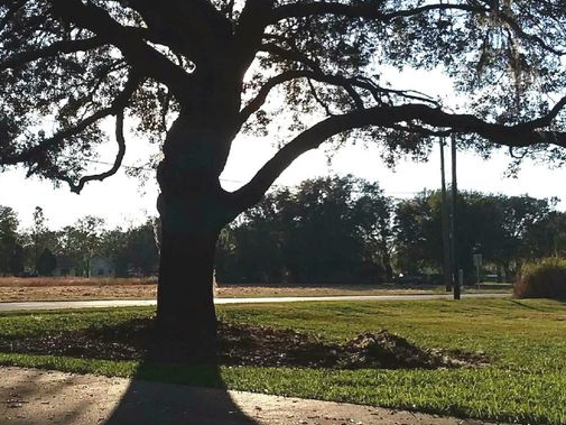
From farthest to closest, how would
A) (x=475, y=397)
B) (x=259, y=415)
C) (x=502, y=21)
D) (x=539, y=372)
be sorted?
1. (x=502, y=21)
2. (x=539, y=372)
3. (x=475, y=397)
4. (x=259, y=415)

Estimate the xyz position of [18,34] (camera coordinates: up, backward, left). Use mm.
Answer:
(3071, -15429, 4552)

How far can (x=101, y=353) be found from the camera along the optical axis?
1302 centimetres

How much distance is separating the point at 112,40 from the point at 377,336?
629 cm

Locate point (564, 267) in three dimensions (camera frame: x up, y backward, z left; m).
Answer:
(-2.68, -48.58, -13.94)

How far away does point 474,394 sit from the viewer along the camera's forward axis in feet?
31.1

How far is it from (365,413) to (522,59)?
28.5ft

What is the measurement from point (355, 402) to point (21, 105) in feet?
36.2

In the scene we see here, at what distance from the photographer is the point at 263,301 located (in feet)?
123

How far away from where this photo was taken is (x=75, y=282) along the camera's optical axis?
69.8 meters

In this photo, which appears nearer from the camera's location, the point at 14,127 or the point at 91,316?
the point at 14,127

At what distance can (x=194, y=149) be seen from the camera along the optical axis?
14.0m

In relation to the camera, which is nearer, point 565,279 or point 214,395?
point 214,395

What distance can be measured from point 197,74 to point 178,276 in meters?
3.14

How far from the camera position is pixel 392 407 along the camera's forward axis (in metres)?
8.36

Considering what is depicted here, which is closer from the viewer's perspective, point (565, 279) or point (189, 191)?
point (189, 191)

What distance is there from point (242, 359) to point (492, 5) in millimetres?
6756

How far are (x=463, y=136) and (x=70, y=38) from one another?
695 cm

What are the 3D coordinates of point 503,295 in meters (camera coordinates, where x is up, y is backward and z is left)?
(-4.47, -52.76, -11.93)

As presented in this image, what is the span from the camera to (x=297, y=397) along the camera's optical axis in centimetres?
882

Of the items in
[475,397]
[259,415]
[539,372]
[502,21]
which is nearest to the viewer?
[259,415]

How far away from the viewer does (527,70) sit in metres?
15.0

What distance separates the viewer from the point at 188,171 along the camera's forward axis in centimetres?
1397
